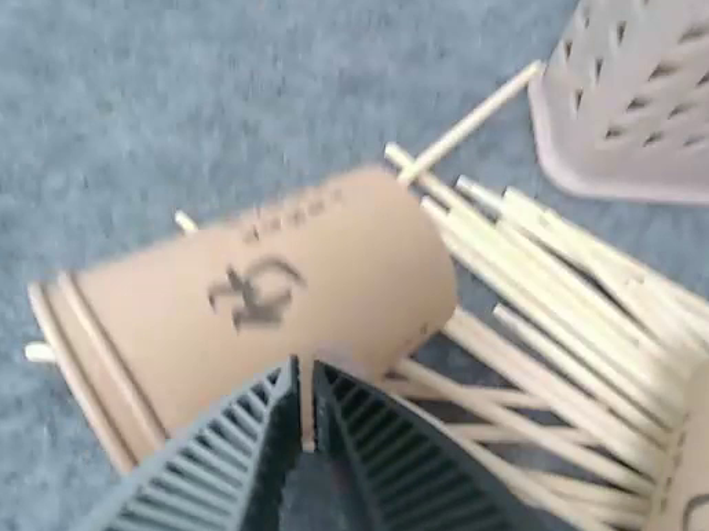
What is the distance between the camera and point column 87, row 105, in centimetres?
Approx. 24.6 cm
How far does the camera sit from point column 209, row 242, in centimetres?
Approx. 15.4 cm
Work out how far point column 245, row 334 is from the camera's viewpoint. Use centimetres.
Approx. 14.1 cm
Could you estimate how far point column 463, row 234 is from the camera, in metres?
Approx. 0.239 m
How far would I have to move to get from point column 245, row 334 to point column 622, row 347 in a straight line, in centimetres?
Approx. 14.6 cm
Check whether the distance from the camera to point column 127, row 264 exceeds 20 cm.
No
